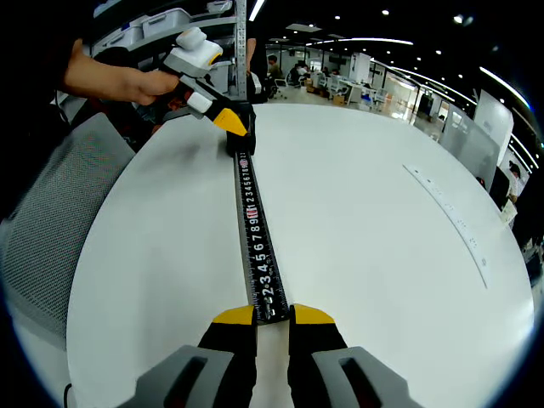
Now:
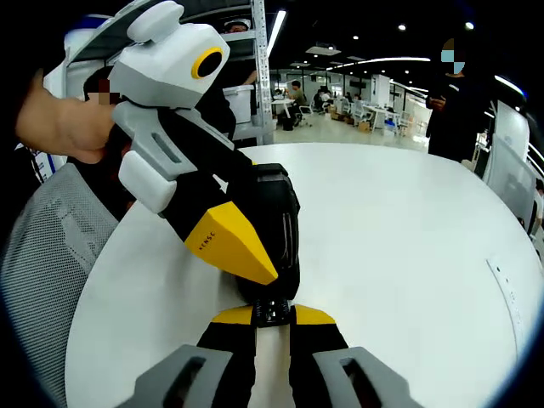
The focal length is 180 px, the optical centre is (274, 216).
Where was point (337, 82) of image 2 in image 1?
[316, 58]
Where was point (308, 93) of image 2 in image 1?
[285, 67]
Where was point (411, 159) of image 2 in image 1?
[357, 115]
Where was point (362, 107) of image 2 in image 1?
[338, 81]
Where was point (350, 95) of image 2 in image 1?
[328, 70]
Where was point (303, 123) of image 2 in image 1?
[277, 95]
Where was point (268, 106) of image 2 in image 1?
[243, 79]
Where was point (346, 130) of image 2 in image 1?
[321, 103]
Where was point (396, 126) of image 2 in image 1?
[372, 101]
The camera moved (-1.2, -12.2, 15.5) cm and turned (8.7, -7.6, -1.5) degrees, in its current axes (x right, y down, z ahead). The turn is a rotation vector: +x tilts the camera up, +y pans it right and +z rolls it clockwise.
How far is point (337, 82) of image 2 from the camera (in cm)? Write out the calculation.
Same point in image 1: (316, 58)
Lens distortion: too large to triangulate
Estimated depth: about 453.9 cm
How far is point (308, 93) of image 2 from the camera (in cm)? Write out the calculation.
Same point in image 1: (285, 67)
Lens distortion: too large to triangulate
Estimated depth: about 476.8 cm
